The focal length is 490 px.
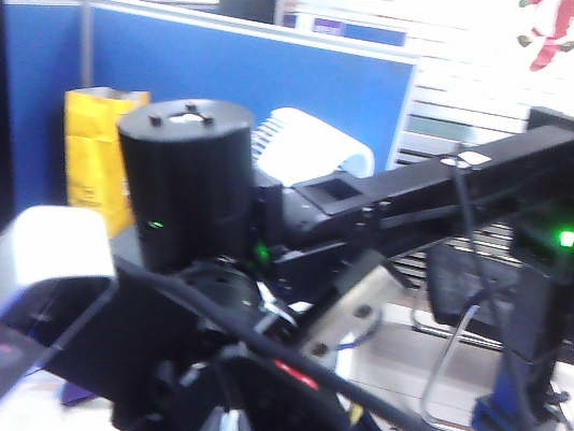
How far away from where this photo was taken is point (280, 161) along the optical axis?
70.8cm

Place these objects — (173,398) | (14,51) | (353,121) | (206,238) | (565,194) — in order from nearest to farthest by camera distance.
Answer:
(173,398) → (206,238) → (565,194) → (14,51) → (353,121)

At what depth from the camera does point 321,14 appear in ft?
7.32

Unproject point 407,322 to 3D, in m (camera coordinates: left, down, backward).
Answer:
(-0.563, 0.501, -2.284)

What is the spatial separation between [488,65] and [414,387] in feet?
4.54

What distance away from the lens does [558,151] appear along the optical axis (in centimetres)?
34.1

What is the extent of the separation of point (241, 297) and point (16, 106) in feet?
2.28

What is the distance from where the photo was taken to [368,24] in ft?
7.12

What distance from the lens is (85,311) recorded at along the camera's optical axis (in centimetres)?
13.8

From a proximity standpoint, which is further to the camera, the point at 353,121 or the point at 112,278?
the point at 353,121

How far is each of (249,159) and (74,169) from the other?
0.68m

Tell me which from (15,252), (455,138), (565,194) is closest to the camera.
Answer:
(15,252)

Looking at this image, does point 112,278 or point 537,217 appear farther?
point 537,217

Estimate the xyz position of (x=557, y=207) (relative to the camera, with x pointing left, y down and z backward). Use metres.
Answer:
(-0.200, -0.006, -0.369)

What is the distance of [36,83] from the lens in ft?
2.53

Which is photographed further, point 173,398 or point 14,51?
point 14,51

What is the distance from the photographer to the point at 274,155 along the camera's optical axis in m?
0.72

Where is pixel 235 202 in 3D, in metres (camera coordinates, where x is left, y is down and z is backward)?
(0.024, -0.006, -0.231)

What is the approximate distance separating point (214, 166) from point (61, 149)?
768 mm

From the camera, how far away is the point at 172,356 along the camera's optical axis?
169mm

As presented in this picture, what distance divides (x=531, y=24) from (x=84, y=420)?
85.54 inches

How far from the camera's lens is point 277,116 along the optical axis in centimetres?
76.3

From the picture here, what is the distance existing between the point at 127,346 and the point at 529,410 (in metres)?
0.43
